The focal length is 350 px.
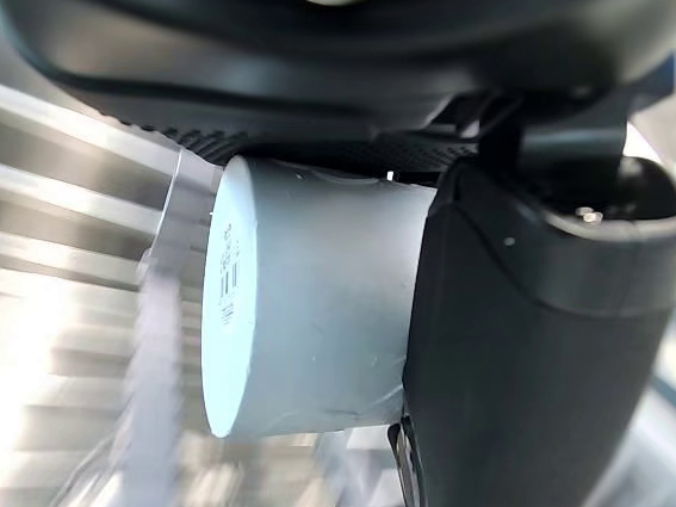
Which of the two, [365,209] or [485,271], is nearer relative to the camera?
[485,271]

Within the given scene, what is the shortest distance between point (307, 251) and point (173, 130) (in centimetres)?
3.1

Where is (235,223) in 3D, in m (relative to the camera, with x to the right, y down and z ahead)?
(-0.022, -0.006, 0.078)

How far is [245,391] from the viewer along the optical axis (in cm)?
6.5

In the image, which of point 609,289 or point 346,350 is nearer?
point 609,289

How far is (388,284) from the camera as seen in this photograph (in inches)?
2.85

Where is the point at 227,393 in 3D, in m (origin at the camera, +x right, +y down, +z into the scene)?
(-0.023, 0.030, 0.075)

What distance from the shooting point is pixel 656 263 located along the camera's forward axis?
43 mm

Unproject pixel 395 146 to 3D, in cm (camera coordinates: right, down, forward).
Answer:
(1.1, -2.0, 6.7)

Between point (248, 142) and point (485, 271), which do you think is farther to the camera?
point (248, 142)

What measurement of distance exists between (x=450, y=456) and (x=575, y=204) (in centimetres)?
4.4

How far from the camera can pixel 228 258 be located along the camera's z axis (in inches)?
3.23

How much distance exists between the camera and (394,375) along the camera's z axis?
0.229 feet

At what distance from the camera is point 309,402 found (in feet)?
0.219

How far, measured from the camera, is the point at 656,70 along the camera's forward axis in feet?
0.142

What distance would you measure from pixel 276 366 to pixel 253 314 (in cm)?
1.1

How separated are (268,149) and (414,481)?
7.3 centimetres

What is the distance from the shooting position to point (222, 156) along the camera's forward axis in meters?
0.082

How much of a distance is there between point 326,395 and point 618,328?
4.8 cm

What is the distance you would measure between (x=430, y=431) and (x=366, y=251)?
0.036m

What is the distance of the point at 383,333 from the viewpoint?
0.230 ft
